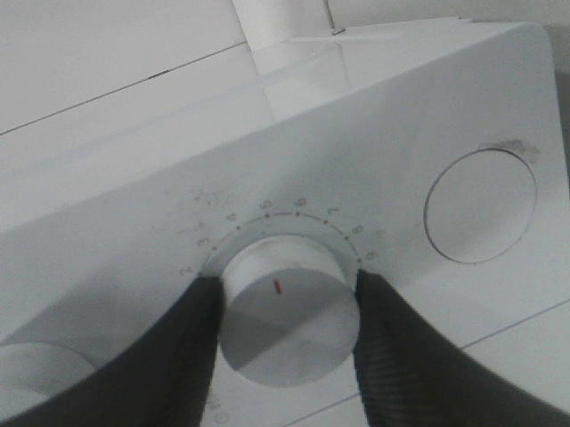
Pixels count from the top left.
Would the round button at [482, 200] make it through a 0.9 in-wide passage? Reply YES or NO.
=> NO
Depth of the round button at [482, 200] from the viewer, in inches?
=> 5.1
